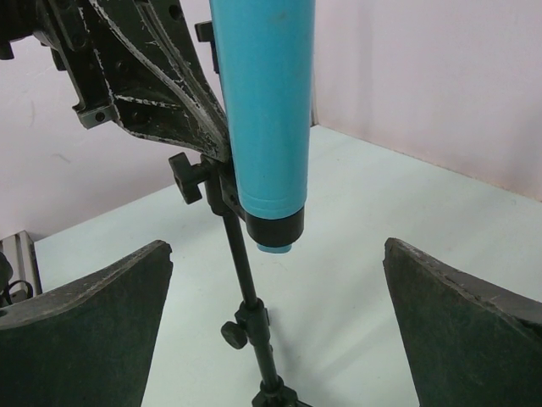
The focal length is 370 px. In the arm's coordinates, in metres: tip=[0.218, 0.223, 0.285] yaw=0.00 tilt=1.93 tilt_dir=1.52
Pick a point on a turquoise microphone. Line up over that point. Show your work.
Turquoise microphone: at (263, 29)
Spot straight below the gripper: (276, 247)
Error right in the picture ≈ 0.008 m (measured parallel to the ground, though from here the point appears left of the landing spot)
Error up in the picture ≈ -0.001 m
Picture right, in the arm's axes = (cos(yaw), sin(yaw)) = (cos(0.00), sin(0.00)) = (1.000, 0.000)
Picture up, in the arm's axes = (-sin(yaw), cos(yaw)) = (0.000, 1.000)
Move = error right × picture right + error up × picture up = 0.008 × (1.000, 0.000) + (-0.001) × (0.000, 1.000) = (0.008, -0.001) m
Goal = tip + move = (0.218, 0.223) + (0.008, -0.001) = (0.226, 0.222) m
Length of the move = √(0.008² + (-0.001)²) = 0.008 m
Lined up before the move (within 0.02 m)? 0.008 < 0.02, so yes
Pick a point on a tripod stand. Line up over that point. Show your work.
Tripod stand: at (244, 331)
Spot straight below the gripper: (276, 247)
Error right in the picture ≈ -0.043 m
Error up in the picture ≈ 0.066 m (measured parallel to the ground, though from here the point appears below the landing spot)
Picture right, in the arm's axes = (cos(yaw), sin(yaw)) = (cos(0.00), sin(0.00)) = (1.000, 0.000)
Picture up, in the arm's axes = (-sin(yaw), cos(yaw)) = (0.000, 1.000)
Move = error right × picture right + error up × picture up = -0.043 × (1.000, 0.000) + 0.066 × (0.000, 1.000) = (-0.043, 0.066) m
Goal = tip + move = (0.218, 0.223) + (-0.043, 0.066) = (0.175, 0.289) m
Length of the move = √((-0.043)² + 0.066²) = 0.079 m
Lined up before the move (within 0.02 m)? 0.079 ≥ 0.02, so no
